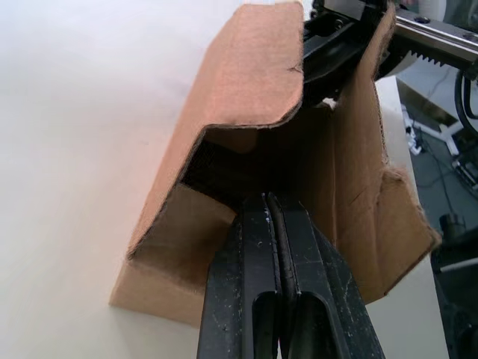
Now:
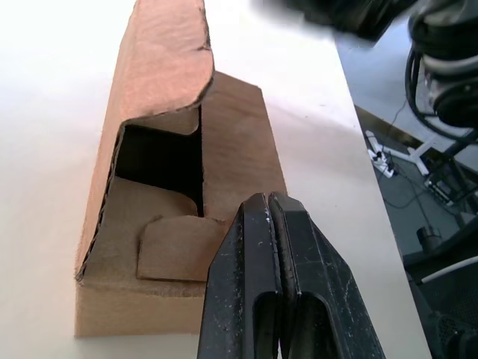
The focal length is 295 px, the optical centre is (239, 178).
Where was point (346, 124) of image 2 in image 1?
[389, 107]
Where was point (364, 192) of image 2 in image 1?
hidden
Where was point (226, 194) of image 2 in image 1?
hidden
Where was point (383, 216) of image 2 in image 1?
hidden
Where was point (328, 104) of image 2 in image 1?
hidden
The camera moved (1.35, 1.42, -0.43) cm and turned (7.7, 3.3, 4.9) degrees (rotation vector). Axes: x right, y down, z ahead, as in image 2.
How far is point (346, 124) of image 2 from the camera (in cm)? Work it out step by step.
In image 1: (389, 107)
Lens distortion: small
Corrected for the turn = (389, 107) rotated by (-7.7, -3.3, -4.9) degrees = (360, 138)
Disparity in x = 360 - 346 = 14 px
Pixels from centre = 360 - 239 = 121 px
Depth = (focal length · move right - pixels from centre · move ahead) / disparity = (295 · 1.35 - 121 · (-0.43)) / 14 = (398.25 - (-52.03)) / 14 = 450.28 / 14 = 32.2 cm
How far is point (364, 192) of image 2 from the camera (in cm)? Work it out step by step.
In image 1: hidden, so can't triangulate
Depth ≈ 24.8 cm
